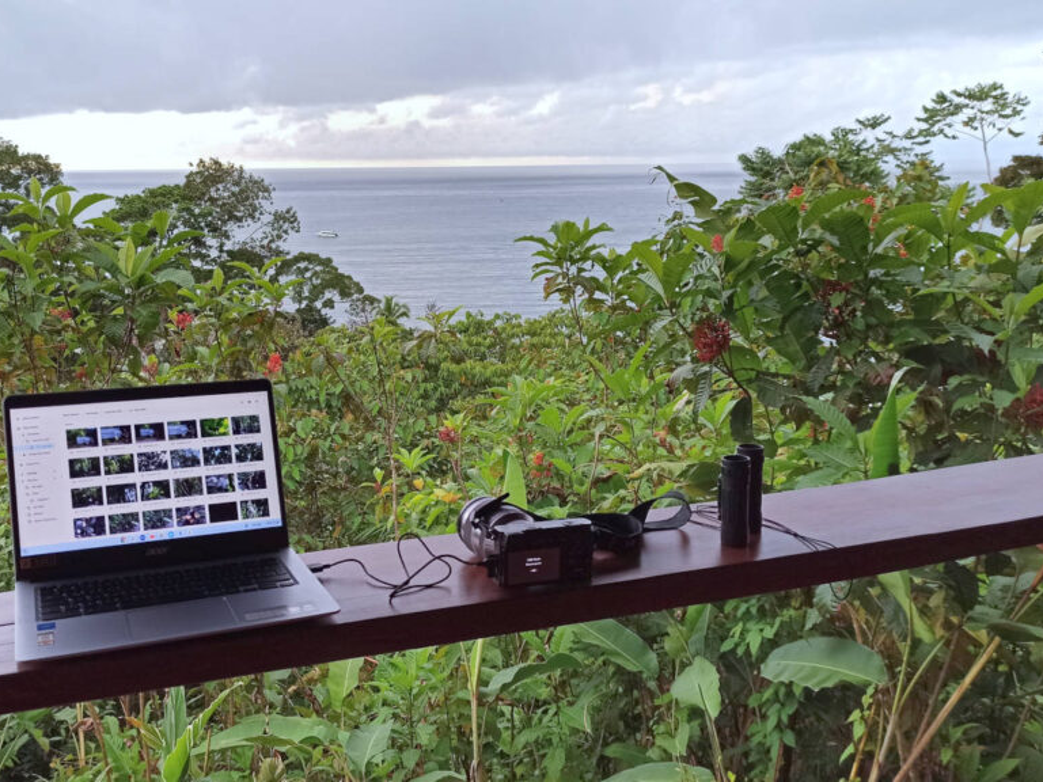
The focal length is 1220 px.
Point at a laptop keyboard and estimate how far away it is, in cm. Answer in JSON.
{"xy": [160, 588], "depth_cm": 134.5}
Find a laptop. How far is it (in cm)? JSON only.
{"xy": [150, 516], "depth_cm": 140.9}
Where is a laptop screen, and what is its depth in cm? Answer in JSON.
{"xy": [143, 471], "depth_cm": 141.7}
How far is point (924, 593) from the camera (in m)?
1.689
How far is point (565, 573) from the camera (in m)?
1.364
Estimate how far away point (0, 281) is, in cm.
185.0
